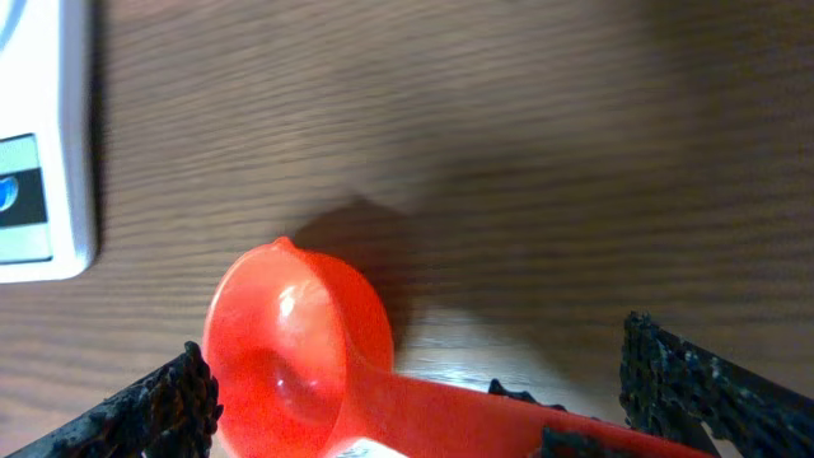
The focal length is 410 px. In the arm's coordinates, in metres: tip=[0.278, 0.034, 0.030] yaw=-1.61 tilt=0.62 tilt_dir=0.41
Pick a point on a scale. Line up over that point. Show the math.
Scale: pixel (46, 183)
Spot straight below the gripper: (442, 348)
Offset right in the image ~ -0.166 m
Offset up in the image ~ 0.062 m
Image right, in the arm's axes = (cos(yaw), sin(yaw)) = (cos(-1.61), sin(-1.61)) = (-0.039, -0.999)
Image up, in the arm's axes = (-sin(yaw), cos(yaw)) = (0.999, -0.039)
Move = offset right * image right + offset up * image up = -0.166 * (-0.039, -0.999) + 0.062 * (0.999, -0.039) = (0.068, 0.163) m
Goal = tip + move = (0.278, 0.034) + (0.068, 0.163) = (0.346, 0.197) m
Length of the move = sqrt(0.068**2 + 0.163**2) = 0.177 m
Already lined up (within 0.02 m)? 0.177 >= 0.02, so no
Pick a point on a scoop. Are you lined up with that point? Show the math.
Scoop: pixel (298, 341)
Spot straight below the gripper: (442, 348)
Offset right in the image ~ -0.047 m
Offset up in the image ~ 0.001 m
Image right, in the arm's axes = (cos(yaw), sin(yaw)) = (cos(-1.61), sin(-1.61)) = (-0.039, -0.999)
Image up, in the arm's axes = (-sin(yaw), cos(yaw)) = (0.999, -0.039)
Move = offset right * image right + offset up * image up = -0.047 * (-0.039, -0.999) + 0.001 * (0.999, -0.039) = (0.003, 0.047) m
Goal = tip + move = (0.278, 0.034) + (0.003, 0.047) = (0.281, 0.081) m
Length of the move = sqrt(0.003**2 + 0.047**2) = 0.047 m
Lined up (within 0.02 m)? 0.047 >= 0.02, so no
